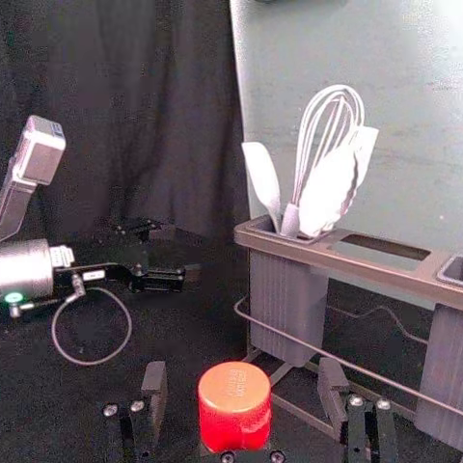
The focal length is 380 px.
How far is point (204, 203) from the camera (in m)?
1.006
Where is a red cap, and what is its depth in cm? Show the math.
Location: (234, 388)
Edge pixels: (199, 408), (270, 404)
Size in pixels = sqrt((270 - 199)^2 + (408 - 404)^2) = 71 px
Actual size: about 2.8 cm
Distance from the camera = focal length * actual size / size in pixels = 380 * 2.8 / 71 = 15.0 cm
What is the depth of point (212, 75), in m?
0.905
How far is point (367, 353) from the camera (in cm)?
41.3
